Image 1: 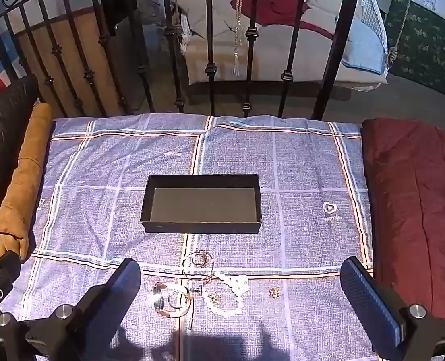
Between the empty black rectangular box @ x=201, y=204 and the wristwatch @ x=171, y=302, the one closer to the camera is the wristwatch.
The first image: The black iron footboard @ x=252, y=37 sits 569 mm from the camera.
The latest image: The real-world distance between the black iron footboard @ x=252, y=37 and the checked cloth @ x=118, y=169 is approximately 465 mm.
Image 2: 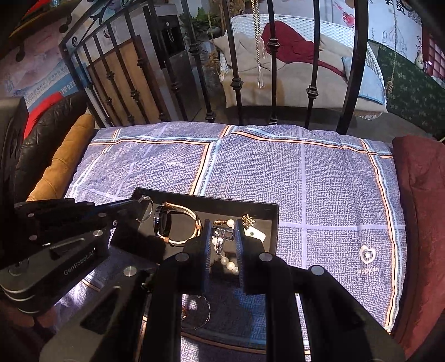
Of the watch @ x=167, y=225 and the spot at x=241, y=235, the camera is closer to the spot at x=241, y=235.
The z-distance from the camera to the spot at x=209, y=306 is 157 mm.
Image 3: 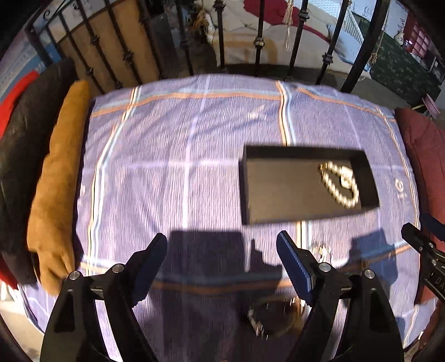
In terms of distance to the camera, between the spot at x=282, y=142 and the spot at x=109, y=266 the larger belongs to the spot at x=282, y=142.
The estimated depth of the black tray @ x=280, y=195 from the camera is 219 mm.
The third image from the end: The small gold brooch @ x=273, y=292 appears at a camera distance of 347 mm.
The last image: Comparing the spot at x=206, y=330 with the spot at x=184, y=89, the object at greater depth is the spot at x=184, y=89.
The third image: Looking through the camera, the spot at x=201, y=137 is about 247 mm away.
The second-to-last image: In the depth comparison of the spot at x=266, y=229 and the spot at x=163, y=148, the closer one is the spot at x=266, y=229.
